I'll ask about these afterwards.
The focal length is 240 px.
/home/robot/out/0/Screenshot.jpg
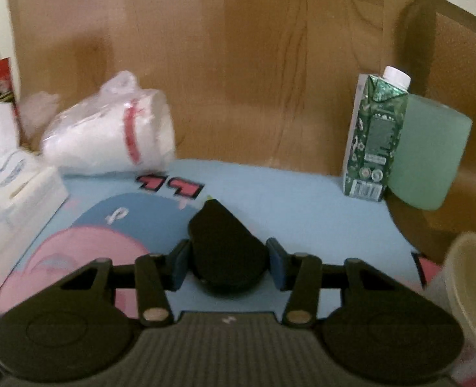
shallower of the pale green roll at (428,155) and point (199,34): The pale green roll at (428,155).
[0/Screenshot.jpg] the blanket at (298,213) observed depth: 19.2 centimetres.
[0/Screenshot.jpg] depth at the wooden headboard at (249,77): 26.2 centimetres.
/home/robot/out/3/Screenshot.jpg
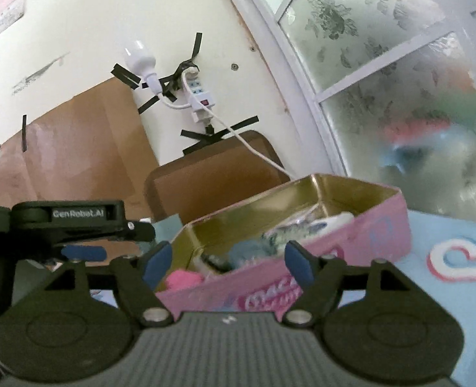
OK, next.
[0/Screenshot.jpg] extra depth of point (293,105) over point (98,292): 20.8 centimetres.
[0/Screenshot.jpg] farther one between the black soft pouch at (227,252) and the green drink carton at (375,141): The green drink carton.
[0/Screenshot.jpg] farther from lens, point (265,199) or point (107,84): Point (107,84).
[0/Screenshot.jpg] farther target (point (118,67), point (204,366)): Point (118,67).
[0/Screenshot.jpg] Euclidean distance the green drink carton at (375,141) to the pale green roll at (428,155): 6.1 centimetres.
